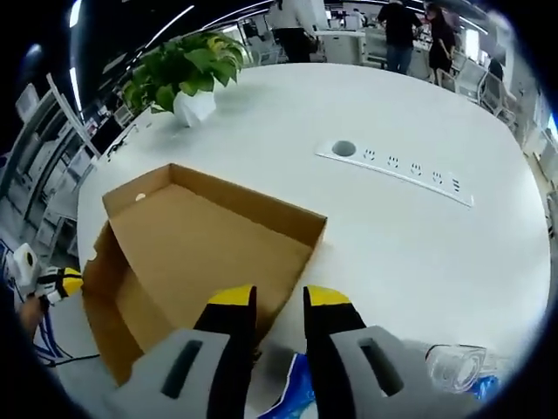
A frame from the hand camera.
camera range to the point at x=203, y=72 (millimeters):
335
farther of the point at x=386, y=243 and the point at x=163, y=177:
point at x=163, y=177
true distance the point at x=203, y=72 to the point at x=386, y=243 (millimeters):
511
camera range to the point at x=309, y=245 (millimeters):
195
the point at x=138, y=246 depth estimate (millimeters):
169
